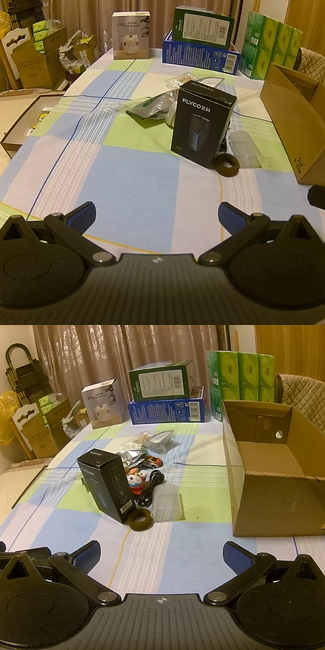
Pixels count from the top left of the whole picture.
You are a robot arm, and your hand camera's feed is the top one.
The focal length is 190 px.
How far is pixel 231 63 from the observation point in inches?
22.67

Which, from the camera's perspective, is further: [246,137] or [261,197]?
[246,137]

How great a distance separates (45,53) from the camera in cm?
84.5

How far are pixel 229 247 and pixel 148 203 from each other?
214mm

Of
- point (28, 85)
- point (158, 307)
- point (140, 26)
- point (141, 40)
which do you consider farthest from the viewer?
point (28, 85)

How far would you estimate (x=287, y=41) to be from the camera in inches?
19.25

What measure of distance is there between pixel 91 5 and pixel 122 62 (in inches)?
49.36

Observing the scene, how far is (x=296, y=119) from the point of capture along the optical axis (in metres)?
0.323

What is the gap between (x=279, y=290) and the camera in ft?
0.126

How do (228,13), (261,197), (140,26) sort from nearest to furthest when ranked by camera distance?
(261,197) < (140,26) < (228,13)

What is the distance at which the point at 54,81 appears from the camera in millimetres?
1029

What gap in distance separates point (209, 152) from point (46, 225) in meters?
0.264

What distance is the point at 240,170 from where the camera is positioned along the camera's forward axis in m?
0.326

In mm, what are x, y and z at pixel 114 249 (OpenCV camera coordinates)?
(-62, 116, 223)

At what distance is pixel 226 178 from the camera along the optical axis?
1.023 ft

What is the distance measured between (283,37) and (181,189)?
0.697 metres

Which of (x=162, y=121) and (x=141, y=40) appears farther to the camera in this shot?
(x=141, y=40)

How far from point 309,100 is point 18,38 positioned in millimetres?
1863

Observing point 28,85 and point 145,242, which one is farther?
point 28,85

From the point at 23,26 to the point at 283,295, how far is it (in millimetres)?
2026

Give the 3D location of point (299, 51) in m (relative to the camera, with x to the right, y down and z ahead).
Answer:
(0.631, -0.499, 0.559)

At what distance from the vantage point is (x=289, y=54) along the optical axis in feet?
1.756

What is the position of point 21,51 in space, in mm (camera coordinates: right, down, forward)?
(-896, -706, 770)
